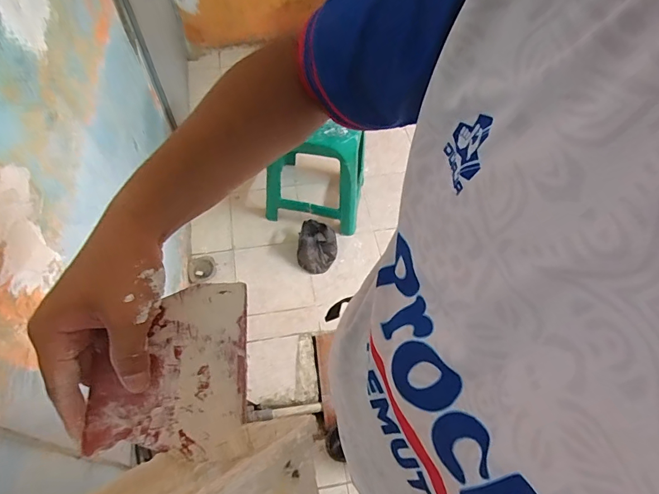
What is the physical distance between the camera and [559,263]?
0.18 m

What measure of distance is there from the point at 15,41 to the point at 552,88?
851mm

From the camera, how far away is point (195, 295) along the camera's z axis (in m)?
0.31

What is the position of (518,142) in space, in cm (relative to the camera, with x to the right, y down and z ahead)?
(9.3, -5.2, 20.4)

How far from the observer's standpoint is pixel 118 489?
241 mm

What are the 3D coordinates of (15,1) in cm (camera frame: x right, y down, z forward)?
(-53.9, -42.1, 67.6)

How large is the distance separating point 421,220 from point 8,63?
0.74 m

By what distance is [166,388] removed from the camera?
0.29m

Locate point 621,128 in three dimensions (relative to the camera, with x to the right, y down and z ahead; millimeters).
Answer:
(115, -47, 165)

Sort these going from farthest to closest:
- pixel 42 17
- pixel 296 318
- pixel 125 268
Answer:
pixel 296 318 → pixel 42 17 → pixel 125 268

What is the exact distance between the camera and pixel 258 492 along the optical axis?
206 millimetres

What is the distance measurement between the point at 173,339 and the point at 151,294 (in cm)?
5.1

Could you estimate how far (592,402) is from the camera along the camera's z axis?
0.594 ft

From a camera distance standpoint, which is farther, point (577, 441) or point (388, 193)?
point (388, 193)

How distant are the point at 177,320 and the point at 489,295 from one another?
0.22 m

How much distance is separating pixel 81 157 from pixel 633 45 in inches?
38.18

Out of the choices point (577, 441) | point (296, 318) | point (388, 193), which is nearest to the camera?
point (577, 441)

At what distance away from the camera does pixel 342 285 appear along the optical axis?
164.6 cm

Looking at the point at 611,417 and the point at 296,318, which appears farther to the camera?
the point at 296,318

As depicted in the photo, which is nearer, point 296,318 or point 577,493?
point 577,493

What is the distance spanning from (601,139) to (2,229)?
0.71 m

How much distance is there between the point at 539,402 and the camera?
0.680ft

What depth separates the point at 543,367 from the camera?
0.21m
